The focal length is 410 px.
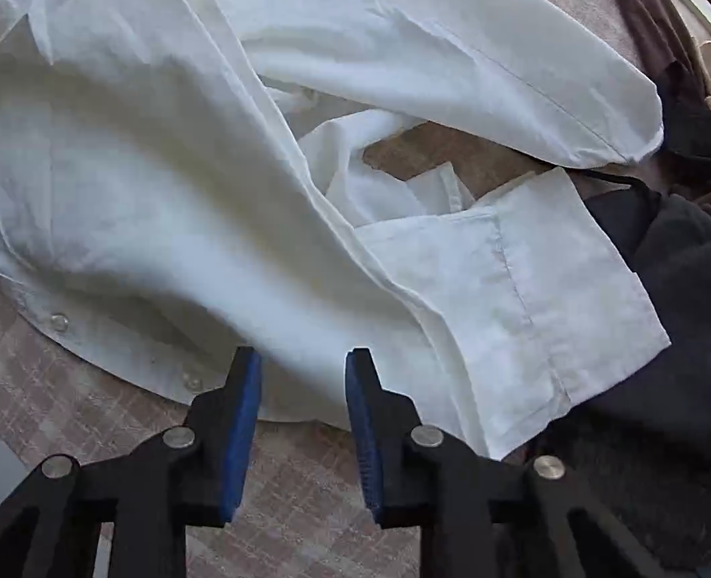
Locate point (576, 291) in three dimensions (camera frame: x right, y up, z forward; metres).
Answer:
(0.114, -0.003, 0.191)

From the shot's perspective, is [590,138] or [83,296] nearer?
[83,296]

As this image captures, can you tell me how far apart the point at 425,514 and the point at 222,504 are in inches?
1.43

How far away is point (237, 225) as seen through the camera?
153 mm

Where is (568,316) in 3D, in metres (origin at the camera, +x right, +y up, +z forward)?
(0.108, -0.015, 0.188)

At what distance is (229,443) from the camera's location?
0.076 m

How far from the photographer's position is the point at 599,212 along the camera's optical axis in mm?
209

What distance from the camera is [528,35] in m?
0.222

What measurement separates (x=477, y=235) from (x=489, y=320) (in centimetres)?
4.2

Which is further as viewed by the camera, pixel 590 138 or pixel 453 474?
pixel 590 138

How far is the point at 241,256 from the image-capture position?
0.153 m

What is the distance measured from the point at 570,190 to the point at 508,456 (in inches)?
5.80

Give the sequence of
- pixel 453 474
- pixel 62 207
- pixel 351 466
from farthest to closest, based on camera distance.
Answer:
pixel 351 466
pixel 62 207
pixel 453 474

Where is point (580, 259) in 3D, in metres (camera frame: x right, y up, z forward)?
(0.120, 0.013, 0.195)

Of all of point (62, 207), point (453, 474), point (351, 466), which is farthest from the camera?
point (351, 466)

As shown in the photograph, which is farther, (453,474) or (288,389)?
(288,389)

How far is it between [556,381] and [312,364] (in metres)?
0.120

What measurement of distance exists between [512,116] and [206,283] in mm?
186

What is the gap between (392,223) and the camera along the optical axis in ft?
0.607

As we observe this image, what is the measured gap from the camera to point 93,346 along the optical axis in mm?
166

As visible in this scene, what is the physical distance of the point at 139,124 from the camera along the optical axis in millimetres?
139

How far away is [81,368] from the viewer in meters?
0.167

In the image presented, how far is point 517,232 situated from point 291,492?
169 mm
